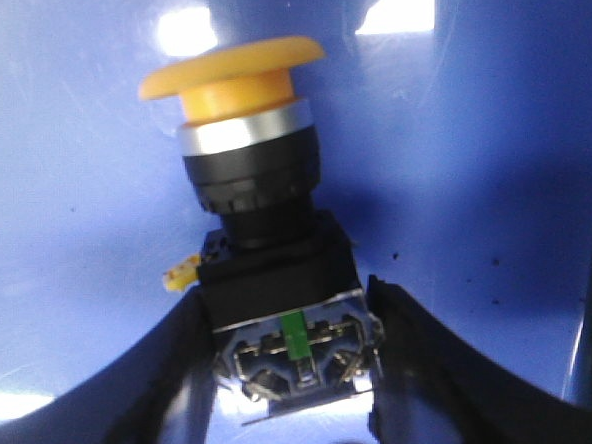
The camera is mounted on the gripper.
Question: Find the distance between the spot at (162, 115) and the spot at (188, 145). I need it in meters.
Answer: 0.025

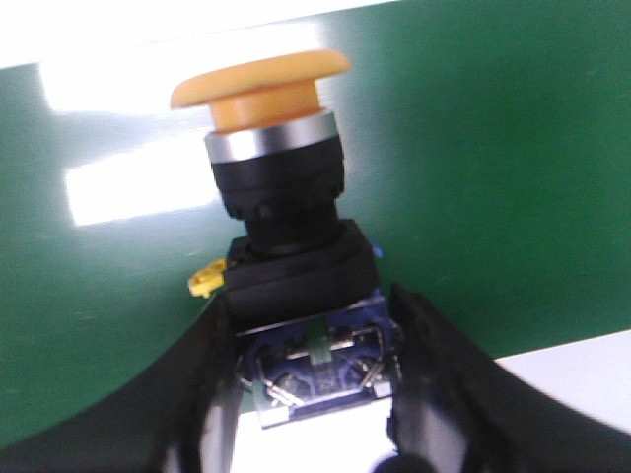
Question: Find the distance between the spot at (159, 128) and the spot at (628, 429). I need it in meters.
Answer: 0.245

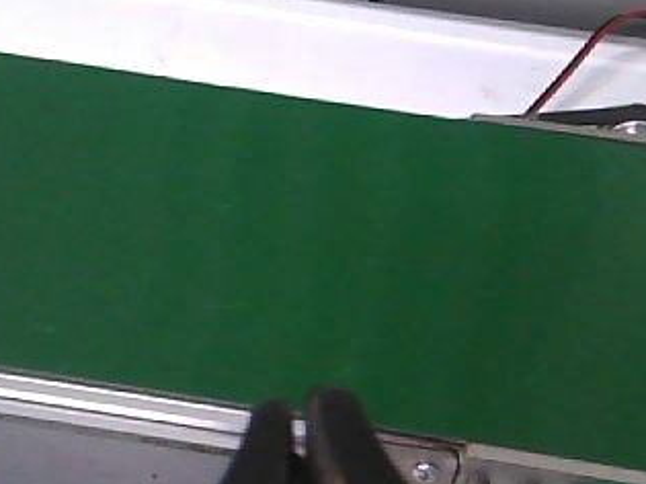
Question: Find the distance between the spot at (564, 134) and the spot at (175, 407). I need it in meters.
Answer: 0.190

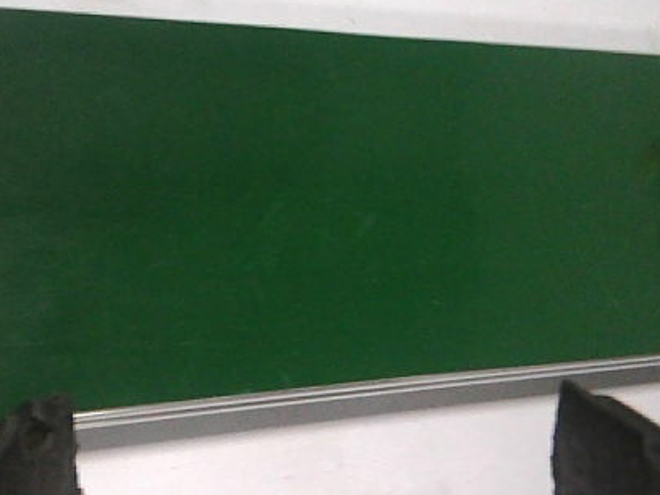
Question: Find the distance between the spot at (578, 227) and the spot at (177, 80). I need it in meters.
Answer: 0.175

